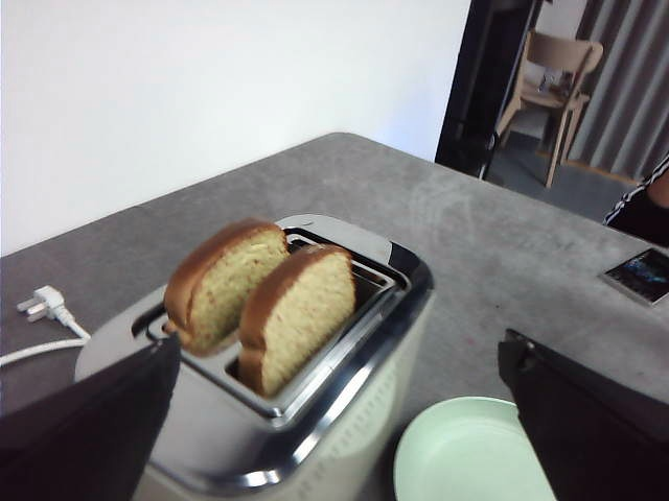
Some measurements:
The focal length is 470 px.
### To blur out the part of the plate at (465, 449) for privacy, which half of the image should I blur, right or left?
right

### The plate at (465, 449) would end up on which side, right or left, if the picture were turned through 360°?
right

